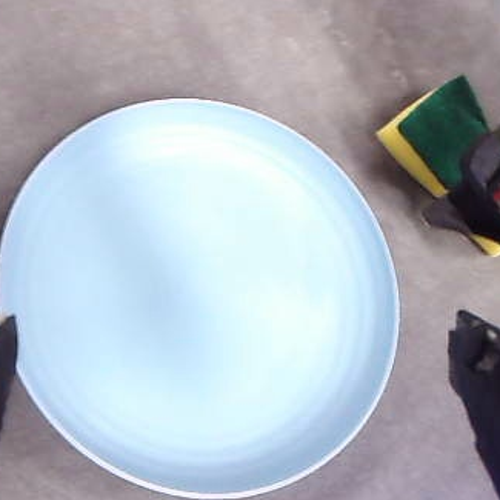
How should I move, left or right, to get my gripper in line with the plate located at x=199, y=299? Left.
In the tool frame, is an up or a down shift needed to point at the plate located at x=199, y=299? Down.
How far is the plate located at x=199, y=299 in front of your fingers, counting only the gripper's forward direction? Approx. 20.4 centimeters.
